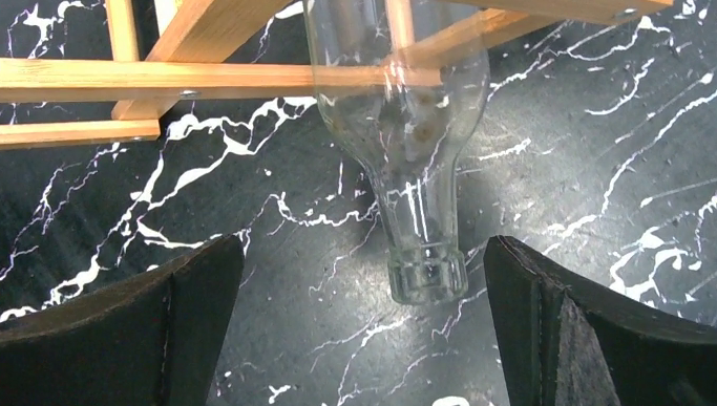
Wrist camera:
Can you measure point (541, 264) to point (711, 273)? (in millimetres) approx 164 mm
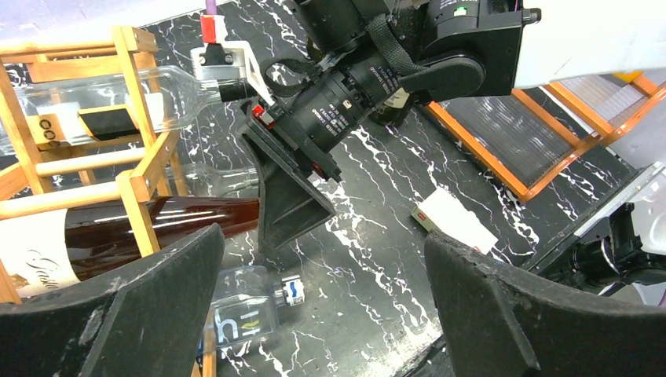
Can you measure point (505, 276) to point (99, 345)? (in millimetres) approx 97 mm
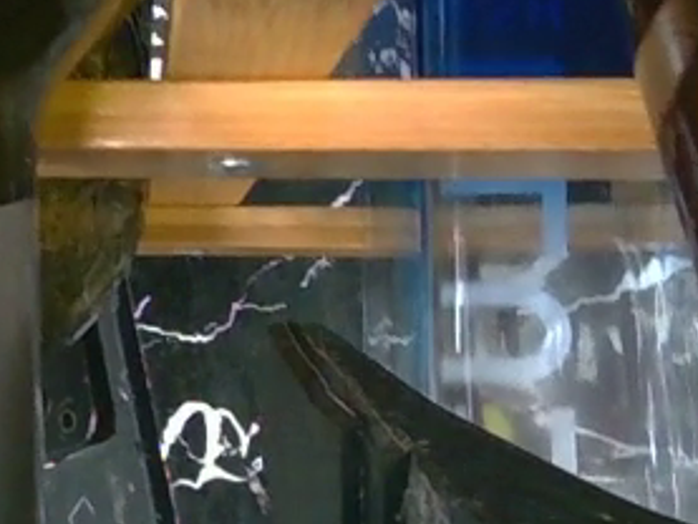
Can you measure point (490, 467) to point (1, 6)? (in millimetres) approx 57 mm
